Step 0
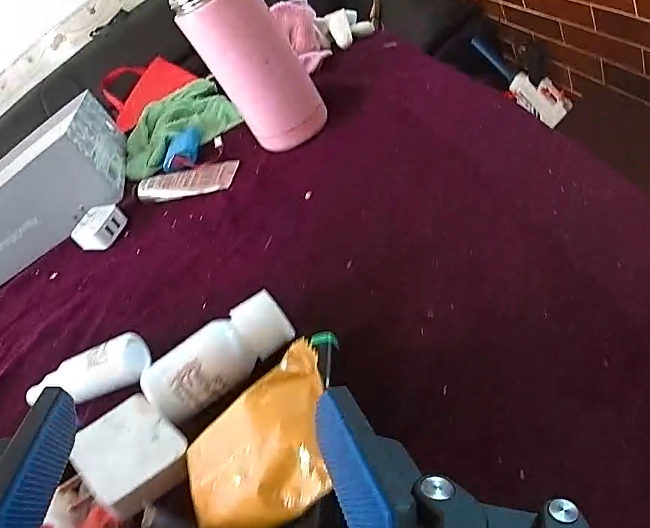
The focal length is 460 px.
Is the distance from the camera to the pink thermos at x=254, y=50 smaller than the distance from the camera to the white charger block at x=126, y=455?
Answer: No
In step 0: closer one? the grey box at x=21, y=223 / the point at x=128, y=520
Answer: The point at x=128, y=520
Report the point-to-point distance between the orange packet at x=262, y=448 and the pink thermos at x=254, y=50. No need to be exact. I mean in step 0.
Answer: 27 cm
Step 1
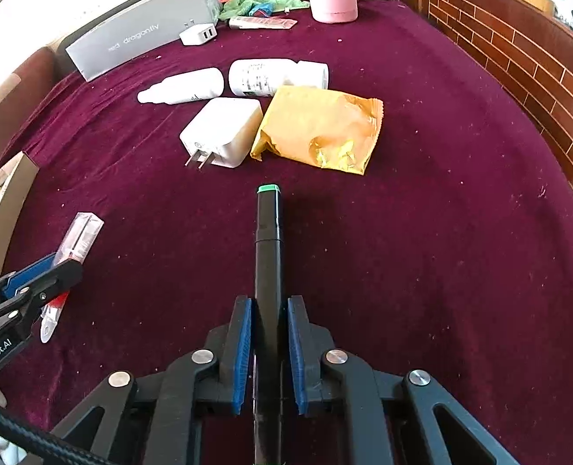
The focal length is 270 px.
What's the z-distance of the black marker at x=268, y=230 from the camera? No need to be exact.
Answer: 13 cm
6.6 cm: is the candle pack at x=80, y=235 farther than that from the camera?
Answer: Yes
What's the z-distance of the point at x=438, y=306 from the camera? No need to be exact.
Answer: 11 cm
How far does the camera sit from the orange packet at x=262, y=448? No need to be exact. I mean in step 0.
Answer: 15 cm
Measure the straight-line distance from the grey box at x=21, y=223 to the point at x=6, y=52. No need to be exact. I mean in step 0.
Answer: 133 cm
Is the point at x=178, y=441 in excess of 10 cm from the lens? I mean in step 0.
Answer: Yes
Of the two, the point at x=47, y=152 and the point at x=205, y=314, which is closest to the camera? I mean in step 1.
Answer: The point at x=205, y=314
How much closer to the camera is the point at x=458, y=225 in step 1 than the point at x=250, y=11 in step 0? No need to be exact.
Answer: 17 cm
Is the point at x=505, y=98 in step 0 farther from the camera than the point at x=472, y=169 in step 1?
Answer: Yes
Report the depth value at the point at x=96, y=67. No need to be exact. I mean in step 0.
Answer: 123 cm
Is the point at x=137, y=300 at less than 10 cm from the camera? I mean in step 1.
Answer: No
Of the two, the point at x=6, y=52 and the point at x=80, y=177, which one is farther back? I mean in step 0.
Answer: The point at x=6, y=52
